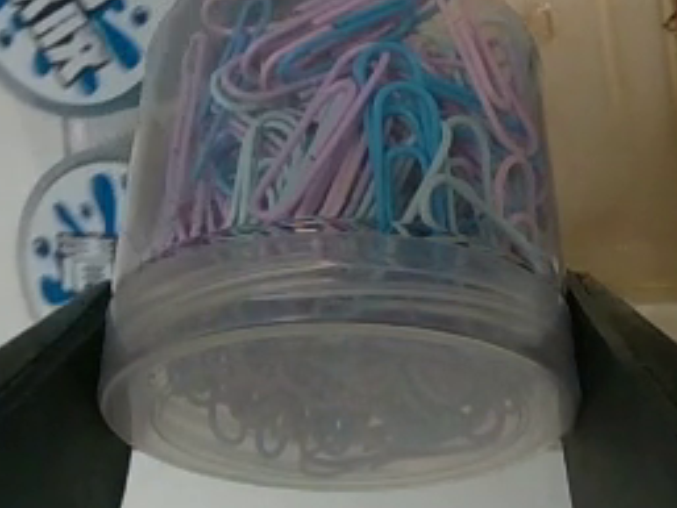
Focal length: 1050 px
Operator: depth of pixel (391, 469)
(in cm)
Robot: Depth: 13.7 centimetres.
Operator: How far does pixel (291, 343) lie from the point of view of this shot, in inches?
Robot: The camera is 4.4 inches from pixel (291, 343).
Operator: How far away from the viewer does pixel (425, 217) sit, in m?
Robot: About 0.115 metres from the camera.
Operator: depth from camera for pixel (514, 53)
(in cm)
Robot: Roughly 13.6 centimetres.
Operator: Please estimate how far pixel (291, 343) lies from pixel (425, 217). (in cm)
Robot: About 2.0 centimetres apart.
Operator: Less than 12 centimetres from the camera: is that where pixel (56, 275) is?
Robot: no
